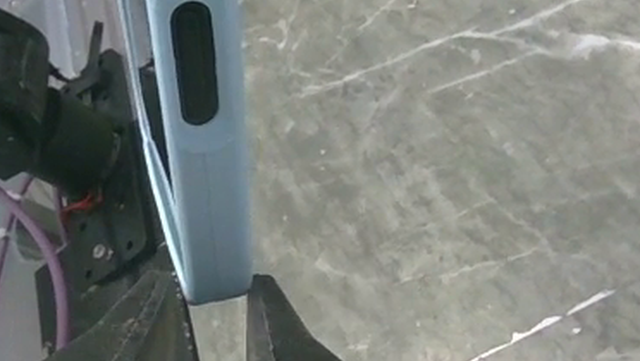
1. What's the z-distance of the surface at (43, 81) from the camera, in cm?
approximately 46 centimeters
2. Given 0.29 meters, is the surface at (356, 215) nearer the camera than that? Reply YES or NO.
NO
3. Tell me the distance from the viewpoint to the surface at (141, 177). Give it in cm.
approximately 51 centimeters
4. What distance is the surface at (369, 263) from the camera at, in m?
approximately 0.39 meters
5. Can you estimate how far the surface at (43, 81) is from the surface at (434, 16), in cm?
approximately 24 centimeters
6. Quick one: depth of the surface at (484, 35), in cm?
approximately 41 centimeters
